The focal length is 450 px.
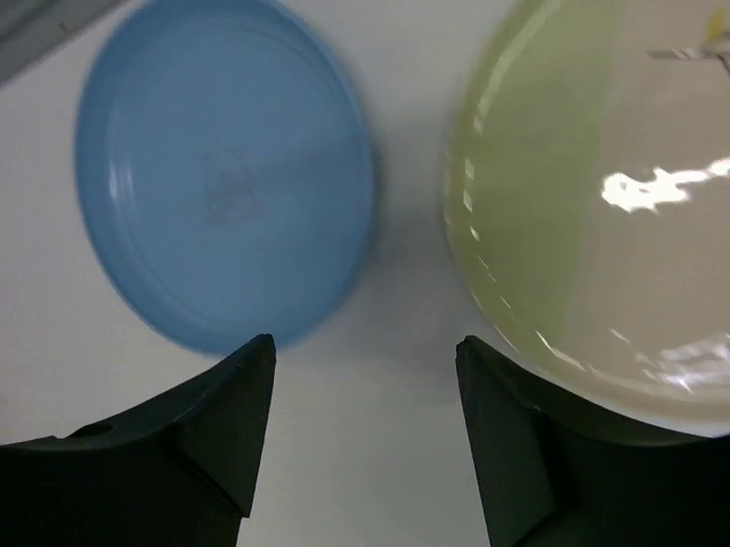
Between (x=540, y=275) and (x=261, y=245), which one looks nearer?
(x=540, y=275)

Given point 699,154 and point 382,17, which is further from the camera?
point 382,17

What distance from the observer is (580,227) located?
0.206 m

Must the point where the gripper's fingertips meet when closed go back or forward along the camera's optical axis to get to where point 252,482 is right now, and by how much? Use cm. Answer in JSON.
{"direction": "back", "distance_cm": 3.0}

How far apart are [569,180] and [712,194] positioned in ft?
0.184

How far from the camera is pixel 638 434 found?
0.067 meters

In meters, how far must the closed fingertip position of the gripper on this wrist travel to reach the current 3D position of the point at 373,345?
0.109

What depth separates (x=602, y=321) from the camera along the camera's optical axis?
210 millimetres

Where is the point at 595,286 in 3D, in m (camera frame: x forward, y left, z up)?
(0.208, -0.104, -0.003)

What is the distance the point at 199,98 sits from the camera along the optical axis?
0.261m

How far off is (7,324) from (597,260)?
0.450 meters

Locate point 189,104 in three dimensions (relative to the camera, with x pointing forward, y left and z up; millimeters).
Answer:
(264, 109, 104)

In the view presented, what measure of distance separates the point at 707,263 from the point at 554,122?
0.090 meters

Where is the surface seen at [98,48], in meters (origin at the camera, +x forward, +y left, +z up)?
(0.284, 0.176, 0.148)

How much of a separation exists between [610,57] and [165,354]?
12.43 inches

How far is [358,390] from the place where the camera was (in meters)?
0.266

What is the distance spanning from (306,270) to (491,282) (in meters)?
0.102

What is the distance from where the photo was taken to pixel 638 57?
18.5 cm

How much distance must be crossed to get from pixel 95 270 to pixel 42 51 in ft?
0.499

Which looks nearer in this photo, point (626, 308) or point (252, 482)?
point (252, 482)

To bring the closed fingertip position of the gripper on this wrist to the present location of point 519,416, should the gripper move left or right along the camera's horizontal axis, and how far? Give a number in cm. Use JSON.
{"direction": "right", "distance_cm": 3.2}

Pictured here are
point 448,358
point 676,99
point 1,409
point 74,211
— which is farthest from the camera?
point 1,409

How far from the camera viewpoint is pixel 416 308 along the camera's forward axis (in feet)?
0.797

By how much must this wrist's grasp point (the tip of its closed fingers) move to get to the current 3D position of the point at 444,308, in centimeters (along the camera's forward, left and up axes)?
(8.9, -4.0, 0.6)

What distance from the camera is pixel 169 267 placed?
289 millimetres

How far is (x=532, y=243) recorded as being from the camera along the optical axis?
0.703 ft

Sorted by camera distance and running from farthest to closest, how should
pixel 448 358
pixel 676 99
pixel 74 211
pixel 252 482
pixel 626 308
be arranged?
1. pixel 74 211
2. pixel 448 358
3. pixel 626 308
4. pixel 676 99
5. pixel 252 482
